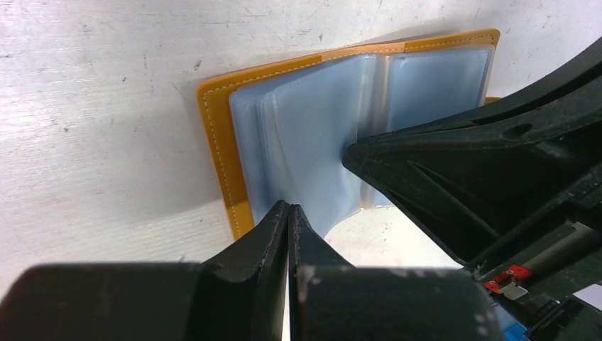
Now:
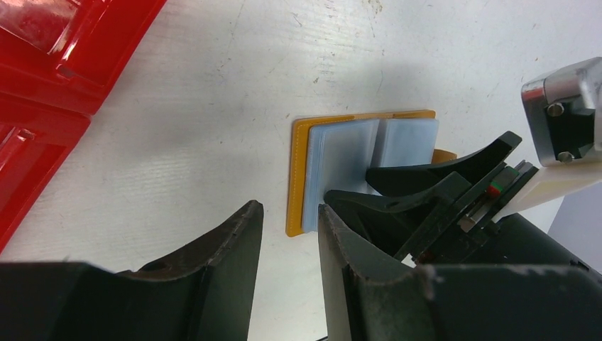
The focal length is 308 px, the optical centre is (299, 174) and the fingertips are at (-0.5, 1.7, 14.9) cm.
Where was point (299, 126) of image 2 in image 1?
[207, 93]
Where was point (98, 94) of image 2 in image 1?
out of view
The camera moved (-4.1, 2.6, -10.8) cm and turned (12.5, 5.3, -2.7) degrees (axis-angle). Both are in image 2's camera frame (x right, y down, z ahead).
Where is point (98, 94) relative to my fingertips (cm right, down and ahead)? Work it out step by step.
Match in image 1: out of view, so can't triangulate
Depth by eye ≈ 13.4 cm
Right of the camera ≈ -8.9 cm
Down from the camera ≈ -3.5 cm
Offset = (right, down, depth) − fingertips = (-8.9, -3.5, 13.4) − (-0.5, 1.7, 14.9) = (-8.4, -5.2, -1.5) cm
If I closed now, would that point be between the fingertips? no
